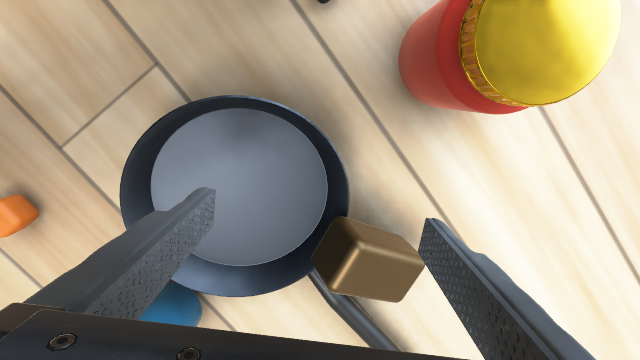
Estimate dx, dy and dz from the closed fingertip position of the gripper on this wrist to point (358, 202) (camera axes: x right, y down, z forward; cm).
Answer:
(3.6, -0.5, 10.4)

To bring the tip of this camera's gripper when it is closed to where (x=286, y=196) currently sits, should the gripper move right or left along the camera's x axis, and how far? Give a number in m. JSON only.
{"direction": "left", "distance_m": 0.029}

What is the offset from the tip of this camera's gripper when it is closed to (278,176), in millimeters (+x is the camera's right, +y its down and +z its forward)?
(-35, -29, 81)

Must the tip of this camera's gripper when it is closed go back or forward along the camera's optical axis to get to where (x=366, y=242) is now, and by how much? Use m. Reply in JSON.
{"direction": "forward", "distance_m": 0.039}

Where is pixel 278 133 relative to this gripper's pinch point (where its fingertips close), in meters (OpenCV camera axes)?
(-0.034, -0.064, 0.067)

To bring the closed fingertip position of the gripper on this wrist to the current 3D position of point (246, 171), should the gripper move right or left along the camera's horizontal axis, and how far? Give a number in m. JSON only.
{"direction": "left", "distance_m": 0.062}

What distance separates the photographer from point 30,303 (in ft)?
0.285

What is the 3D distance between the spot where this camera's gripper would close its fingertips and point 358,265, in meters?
0.062

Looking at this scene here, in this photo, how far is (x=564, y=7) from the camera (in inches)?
5.94

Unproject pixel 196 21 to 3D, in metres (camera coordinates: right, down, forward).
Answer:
(-0.100, -0.129, 0.271)

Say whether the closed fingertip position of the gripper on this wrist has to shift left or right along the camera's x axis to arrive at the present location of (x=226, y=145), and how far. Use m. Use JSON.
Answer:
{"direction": "left", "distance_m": 0.075}

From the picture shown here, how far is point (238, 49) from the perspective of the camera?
0.907 feet

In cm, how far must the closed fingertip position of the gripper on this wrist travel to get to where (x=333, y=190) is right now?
8.7

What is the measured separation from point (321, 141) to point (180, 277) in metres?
0.165

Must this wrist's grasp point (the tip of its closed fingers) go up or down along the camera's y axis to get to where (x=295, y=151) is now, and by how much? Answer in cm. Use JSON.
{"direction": "up", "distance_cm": 5.0}

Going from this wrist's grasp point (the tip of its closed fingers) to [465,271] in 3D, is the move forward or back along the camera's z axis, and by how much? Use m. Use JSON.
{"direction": "back", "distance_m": 0.058}

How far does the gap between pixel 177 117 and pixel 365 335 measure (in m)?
0.251

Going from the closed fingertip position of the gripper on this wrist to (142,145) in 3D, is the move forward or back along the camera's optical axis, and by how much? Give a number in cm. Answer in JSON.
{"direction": "forward", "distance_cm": 3.0}

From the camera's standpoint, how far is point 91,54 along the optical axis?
0.277 meters
